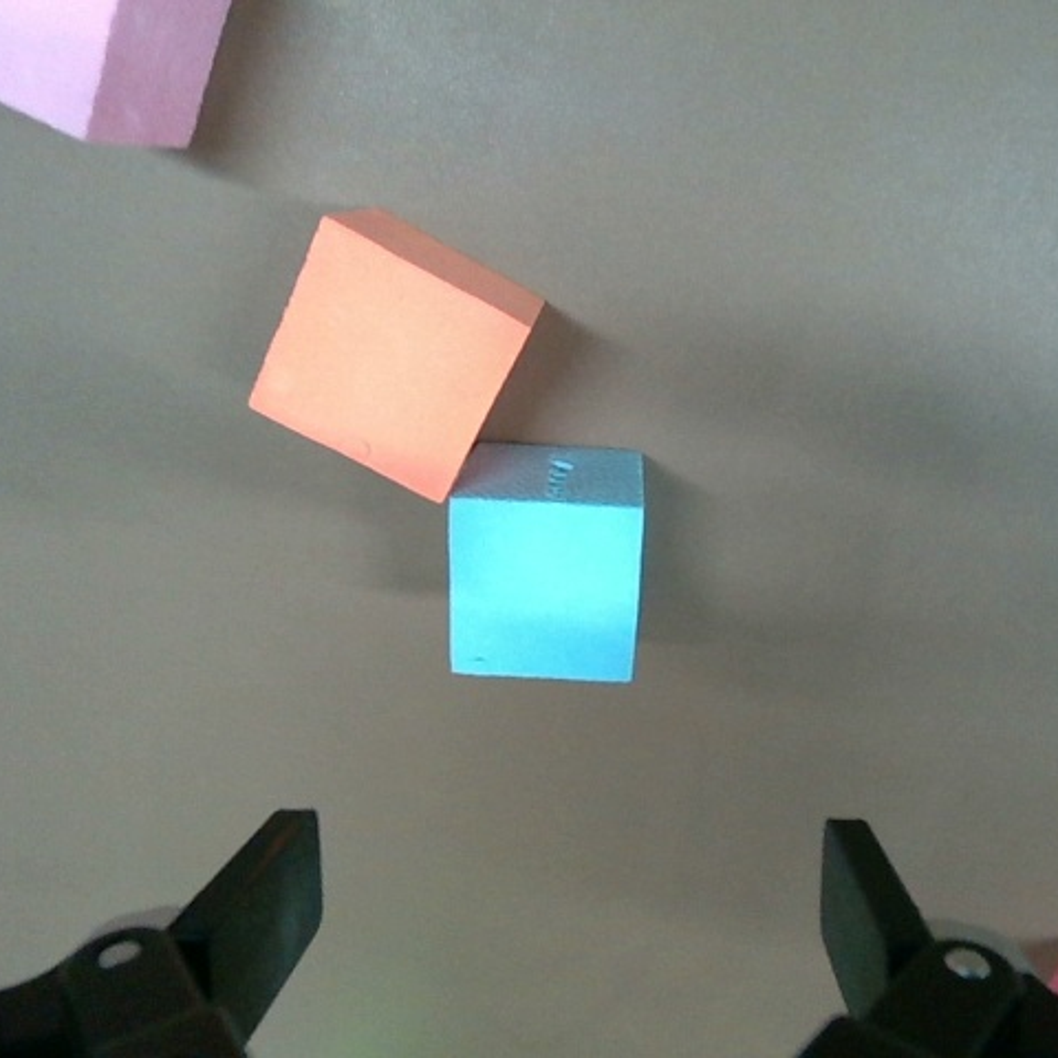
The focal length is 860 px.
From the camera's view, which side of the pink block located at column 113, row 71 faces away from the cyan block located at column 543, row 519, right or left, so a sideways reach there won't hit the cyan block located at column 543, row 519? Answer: Left
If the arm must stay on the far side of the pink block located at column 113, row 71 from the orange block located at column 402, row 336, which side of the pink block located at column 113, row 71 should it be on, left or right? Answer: Left
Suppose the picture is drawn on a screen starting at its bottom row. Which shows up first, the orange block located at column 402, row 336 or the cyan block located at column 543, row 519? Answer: The cyan block
